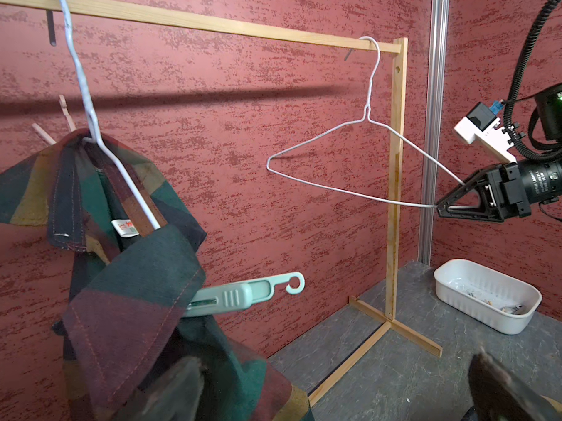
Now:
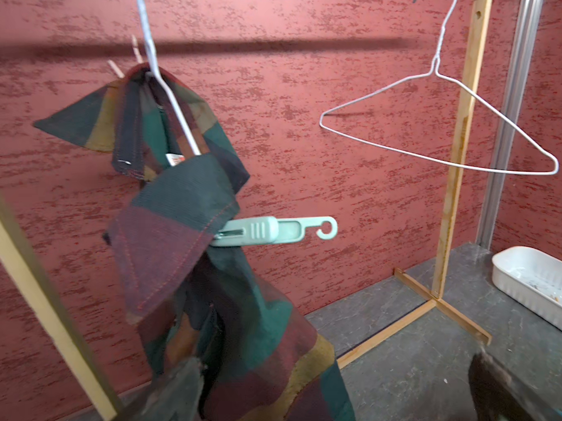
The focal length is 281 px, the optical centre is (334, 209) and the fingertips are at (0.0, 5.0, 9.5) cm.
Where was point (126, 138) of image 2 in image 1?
[63, 209]
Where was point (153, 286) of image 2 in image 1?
[122, 374]
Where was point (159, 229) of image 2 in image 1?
[124, 311]
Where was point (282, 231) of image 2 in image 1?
[255, 294]
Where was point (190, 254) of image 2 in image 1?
[161, 332]
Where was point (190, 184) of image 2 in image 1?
[155, 260]
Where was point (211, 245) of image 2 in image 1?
[181, 317]
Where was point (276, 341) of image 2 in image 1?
[254, 403]
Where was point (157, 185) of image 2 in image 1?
[118, 266]
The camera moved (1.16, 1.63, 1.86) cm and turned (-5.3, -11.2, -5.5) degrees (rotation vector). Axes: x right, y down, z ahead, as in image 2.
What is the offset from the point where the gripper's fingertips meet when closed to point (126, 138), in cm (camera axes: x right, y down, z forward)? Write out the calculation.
Match in image 1: (63, 209)
Lens distortion: small
Without the rotation = (63, 209) rotated by (5.3, 11.2, 5.5) degrees = (154, 165)
Disparity in x = 154 - 126 = 28 px
Pixels from centre = 154 - 334 = -180 px
Depth = (focal length * move right - pixels from centre * move ahead) / disparity = (281 * 1.16 - (-180) * 1.86) / 28 = (325.96 - (-334.8)) / 28 = 660.76 / 28 = 23.6 cm
Right of the camera: about -17.6 cm
Down from the camera: about -5.6 cm
From the fingertips = (right, down, depth) - fingertips = (-17.6, -5.6, 23.6) - (0.0, 5.0, 9.5) = (-17.6, -10.6, 14.1) cm
Between the fingers? no
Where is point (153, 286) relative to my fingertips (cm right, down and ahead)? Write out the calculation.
Match in image 1: (122, 374)
Lens distortion: small
Without the rotation = (122, 374) rotated by (5.3, 11.2, 5.5) degrees = (194, 309)
Disparity in x = 194 - 153 = 41 px
Pixels from centre = 194 - 334 = -140 px
Depth = (focal length * move right - pixels from centre * move ahead) / disparity = (281 * 1.16 - (-140) * 1.86) / 41 = (325.96 - (-260.4)) / 41 = 586.36 / 41 = 14.3 cm
Right of the camera: about -9.3 cm
Down from the camera: about 3.7 cm
From the fingertips = (right, down, depth) - fingertips = (-9.3, 3.7, 14.3) - (0.0, 5.0, 9.5) = (-9.3, -1.3, 4.8) cm
Between the fingers? no
